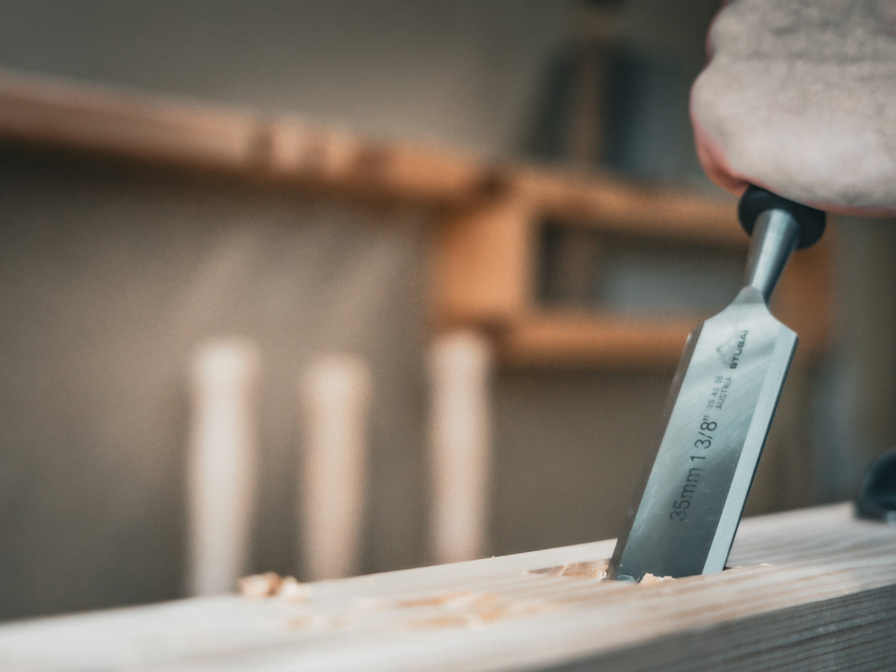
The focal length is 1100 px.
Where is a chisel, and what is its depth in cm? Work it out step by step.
Location: (718, 410)
Edge pixels: (660, 573), (791, 203)
Size in the image = sqrt((791 - 660)^2 + (573 - 203)^2) = 393 px
True size ≈ 12.8 cm
Depth = focal length * true size / size in the image = 1100 * 12.8 / 393 = 35.8 cm
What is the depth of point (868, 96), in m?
0.363
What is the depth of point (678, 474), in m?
0.356
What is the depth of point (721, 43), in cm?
39.7
